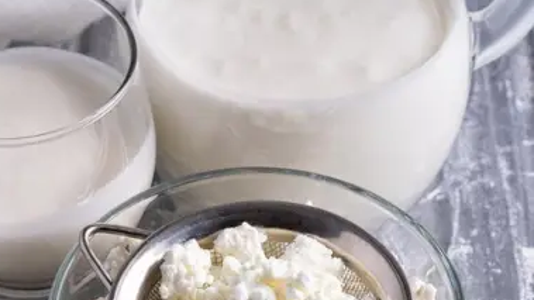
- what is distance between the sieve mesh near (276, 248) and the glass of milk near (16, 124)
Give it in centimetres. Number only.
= 9.2
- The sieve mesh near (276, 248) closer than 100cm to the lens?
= yep
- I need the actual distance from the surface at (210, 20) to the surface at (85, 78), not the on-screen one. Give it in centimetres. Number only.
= 4.4
